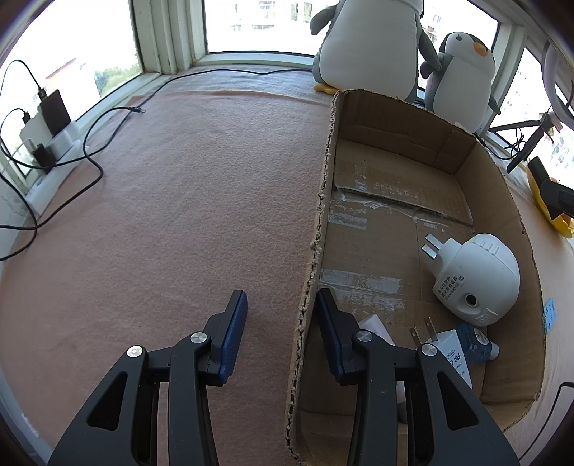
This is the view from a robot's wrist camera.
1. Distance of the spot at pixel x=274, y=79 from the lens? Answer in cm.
31.9cm.
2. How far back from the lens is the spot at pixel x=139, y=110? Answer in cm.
25.4cm.
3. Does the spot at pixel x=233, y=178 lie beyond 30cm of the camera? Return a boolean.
False
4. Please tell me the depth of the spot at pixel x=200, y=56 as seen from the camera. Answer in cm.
36.5cm.
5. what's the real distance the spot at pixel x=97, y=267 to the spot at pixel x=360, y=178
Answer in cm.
23.6cm.
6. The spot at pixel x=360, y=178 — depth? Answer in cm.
17.8cm.
